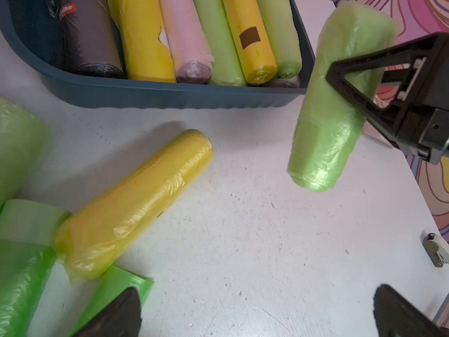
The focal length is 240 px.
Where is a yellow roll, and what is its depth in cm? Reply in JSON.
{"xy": [139, 205], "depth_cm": 20.4}
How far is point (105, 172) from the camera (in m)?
0.241
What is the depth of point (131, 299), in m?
0.091
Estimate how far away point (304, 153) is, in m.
0.210
